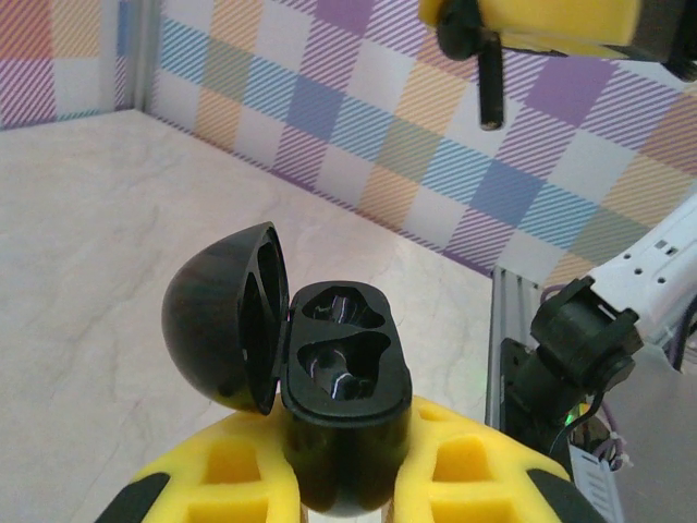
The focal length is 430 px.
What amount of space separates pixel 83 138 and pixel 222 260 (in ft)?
2.279

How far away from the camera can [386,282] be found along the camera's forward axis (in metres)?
0.582

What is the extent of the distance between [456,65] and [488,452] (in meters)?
0.675

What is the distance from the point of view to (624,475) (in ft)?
1.416

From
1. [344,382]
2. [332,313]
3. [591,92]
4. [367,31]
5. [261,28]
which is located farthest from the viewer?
[261,28]

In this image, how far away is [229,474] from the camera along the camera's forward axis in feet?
0.224

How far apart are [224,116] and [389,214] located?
1.167ft

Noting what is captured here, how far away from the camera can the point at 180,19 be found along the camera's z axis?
0.740 metres

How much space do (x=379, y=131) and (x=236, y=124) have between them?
272 mm

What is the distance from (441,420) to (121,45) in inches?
34.72

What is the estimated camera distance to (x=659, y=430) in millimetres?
509

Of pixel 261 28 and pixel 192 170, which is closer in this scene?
pixel 192 170

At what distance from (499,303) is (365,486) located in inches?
24.43

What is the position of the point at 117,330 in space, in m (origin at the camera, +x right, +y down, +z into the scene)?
(-0.197, 0.059, 0.372)

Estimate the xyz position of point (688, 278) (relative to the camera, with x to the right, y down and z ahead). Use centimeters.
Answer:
(29.1, 1.3, 35.5)

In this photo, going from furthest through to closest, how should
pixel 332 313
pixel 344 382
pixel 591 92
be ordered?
pixel 591 92, pixel 332 313, pixel 344 382

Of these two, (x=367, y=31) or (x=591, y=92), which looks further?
(x=367, y=31)

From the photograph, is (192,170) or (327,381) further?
(192,170)

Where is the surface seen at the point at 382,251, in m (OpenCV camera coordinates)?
(0.062, -0.018, 0.653)

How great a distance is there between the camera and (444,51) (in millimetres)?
98

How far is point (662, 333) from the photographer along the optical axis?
26.93 inches

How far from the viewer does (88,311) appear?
0.380 meters

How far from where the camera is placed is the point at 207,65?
76.2 centimetres
